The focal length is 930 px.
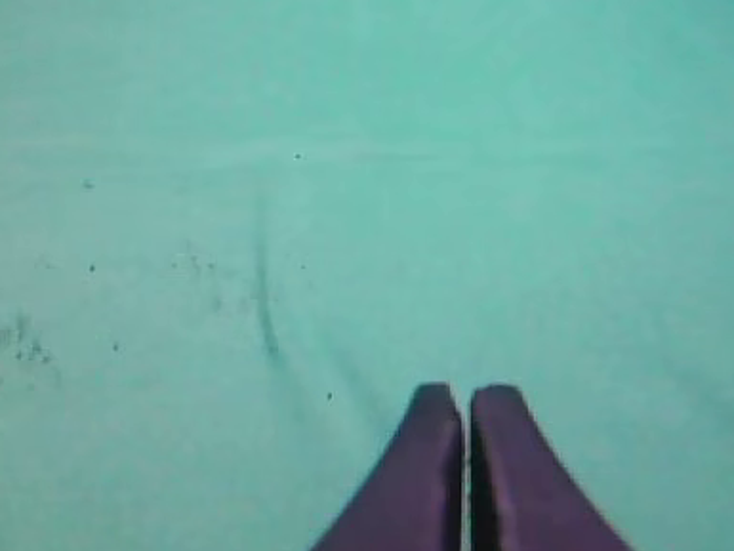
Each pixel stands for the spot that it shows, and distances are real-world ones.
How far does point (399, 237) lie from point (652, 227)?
96mm

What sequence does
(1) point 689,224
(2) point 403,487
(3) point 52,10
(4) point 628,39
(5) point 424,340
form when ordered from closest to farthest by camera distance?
1. (2) point 403,487
2. (5) point 424,340
3. (1) point 689,224
4. (4) point 628,39
5. (3) point 52,10

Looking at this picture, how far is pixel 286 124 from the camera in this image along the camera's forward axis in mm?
417

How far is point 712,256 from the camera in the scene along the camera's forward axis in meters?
0.328

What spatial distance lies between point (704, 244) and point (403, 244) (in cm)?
11.1

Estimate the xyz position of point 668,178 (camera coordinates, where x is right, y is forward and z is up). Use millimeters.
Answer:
(119, 361, 38)

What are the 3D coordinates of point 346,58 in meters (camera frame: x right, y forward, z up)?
(-0.011, 0.454, 0.106)

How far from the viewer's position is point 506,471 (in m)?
0.093

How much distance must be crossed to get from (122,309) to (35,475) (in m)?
0.067

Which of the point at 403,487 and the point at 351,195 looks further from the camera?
the point at 351,195

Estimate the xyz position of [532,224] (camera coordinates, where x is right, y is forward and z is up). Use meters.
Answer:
(0.063, 0.351, 0.019)

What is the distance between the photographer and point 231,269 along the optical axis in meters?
0.352

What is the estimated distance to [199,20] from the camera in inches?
19.54

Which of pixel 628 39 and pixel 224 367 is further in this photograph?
pixel 628 39

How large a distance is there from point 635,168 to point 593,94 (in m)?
0.056

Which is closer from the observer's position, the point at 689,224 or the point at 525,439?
the point at 525,439

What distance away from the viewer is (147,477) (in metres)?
0.292

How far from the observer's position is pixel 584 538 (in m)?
0.082

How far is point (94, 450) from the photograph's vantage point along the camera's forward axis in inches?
11.87

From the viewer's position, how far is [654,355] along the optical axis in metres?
0.299

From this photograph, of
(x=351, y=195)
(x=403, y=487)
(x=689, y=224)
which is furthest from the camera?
(x=351, y=195)

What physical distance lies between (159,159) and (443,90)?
0.129 metres

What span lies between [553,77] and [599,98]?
1.07 inches
